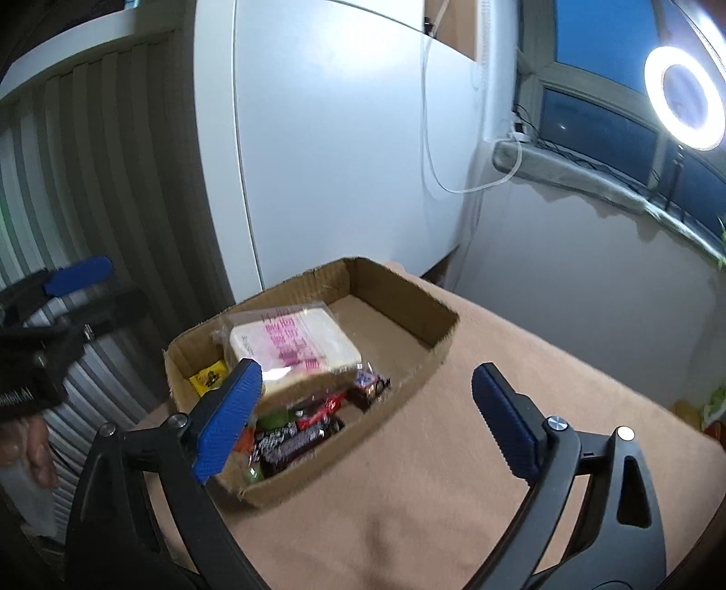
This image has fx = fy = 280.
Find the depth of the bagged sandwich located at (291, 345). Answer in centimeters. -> 21.8 cm
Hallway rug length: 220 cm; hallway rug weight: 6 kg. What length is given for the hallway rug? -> 220 cm
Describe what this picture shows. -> A gripper with blue pads is held over a table with an open cardboard box of wrapped items on it, near a white cabinet and a window with a lit ring light.
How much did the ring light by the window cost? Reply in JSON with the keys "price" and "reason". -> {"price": null, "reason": "The photo doesn't show what the ring light cost."}
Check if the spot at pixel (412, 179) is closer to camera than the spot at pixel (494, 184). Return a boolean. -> true
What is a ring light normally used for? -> Lighting for photos or video
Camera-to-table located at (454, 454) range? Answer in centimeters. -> 20.6 cm
